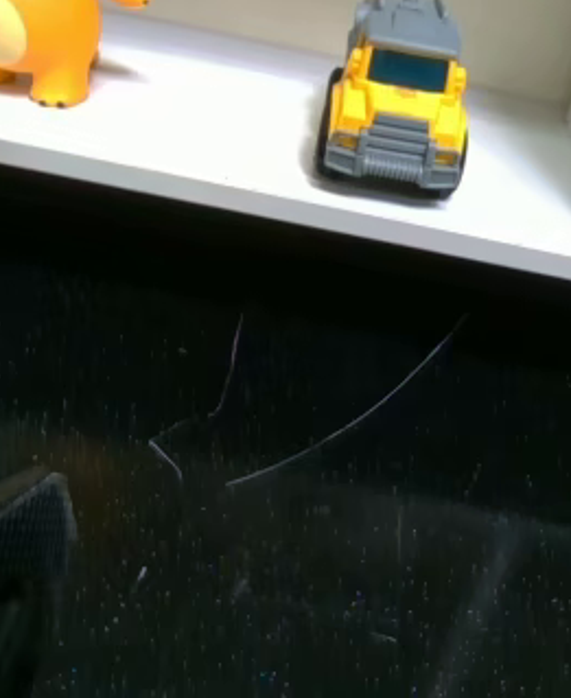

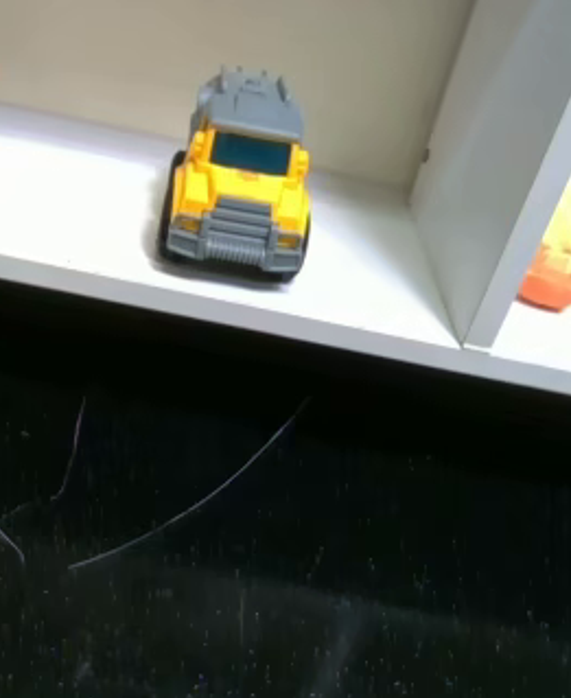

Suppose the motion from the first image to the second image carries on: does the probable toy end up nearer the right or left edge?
left
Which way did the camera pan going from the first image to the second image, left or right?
right
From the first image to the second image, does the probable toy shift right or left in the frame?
left
